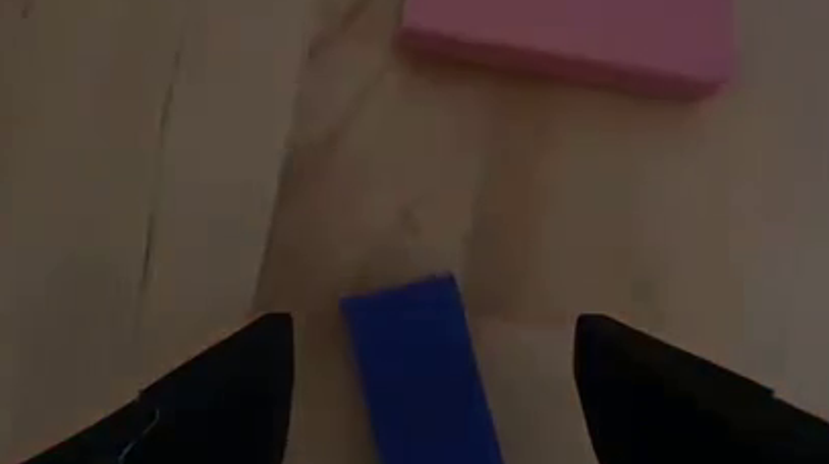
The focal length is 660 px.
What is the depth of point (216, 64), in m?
0.16
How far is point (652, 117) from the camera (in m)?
0.16
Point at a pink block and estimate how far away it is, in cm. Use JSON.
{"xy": [565, 7], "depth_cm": 14.8}
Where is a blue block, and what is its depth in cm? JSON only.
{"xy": [428, 416], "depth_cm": 13.5}
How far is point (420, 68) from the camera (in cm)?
15.9
